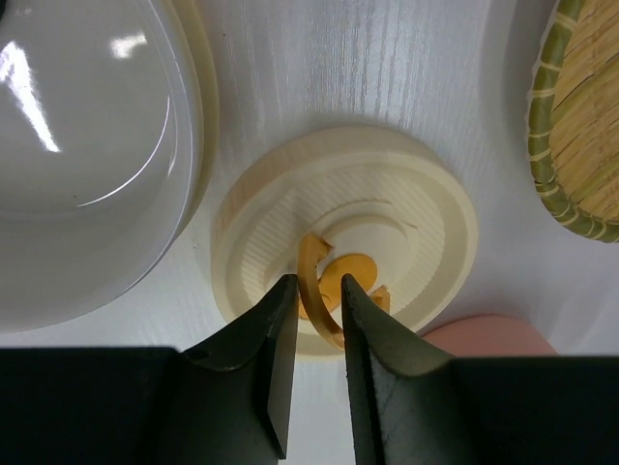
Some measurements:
What's the z-distance of the open white bowl at (88, 145) from the camera in centimeters? No need to be exact.
I'd estimate 12 cm.
Could you figure out which of point (335, 73) and the cream lid at (416, 223) is farther away?
That's the cream lid at (416, 223).
What's nearer the camera in this picture, point (401, 436) or point (302, 230)?
Point (401, 436) is nearer the lens.
Estimate depth: point (268, 410). I need it in centimeters. No need to be exact.
The camera is 6 cm from point (268, 410).
distance camera point (538, 322)
I need it in centimeters. No need to be exact.
Maybe 24 cm.
Compute the depth of point (306, 174) in camera coordinates. I need it in centimeters. No need to be exact.
Close to 13 cm.
